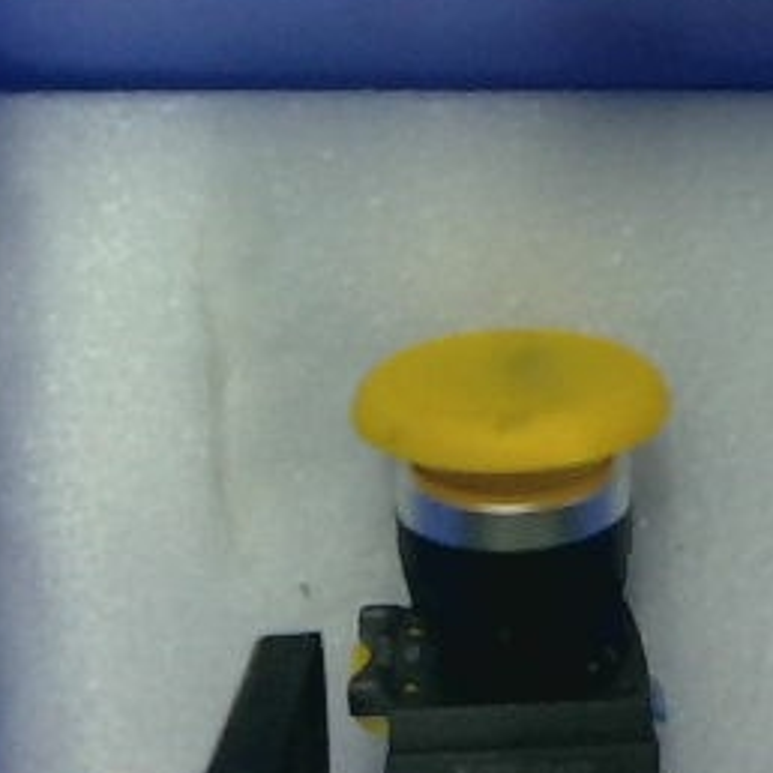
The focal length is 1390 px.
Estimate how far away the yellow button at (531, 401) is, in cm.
16.8
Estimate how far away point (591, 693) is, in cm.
16.9
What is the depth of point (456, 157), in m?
0.185
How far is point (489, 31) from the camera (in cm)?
17.0
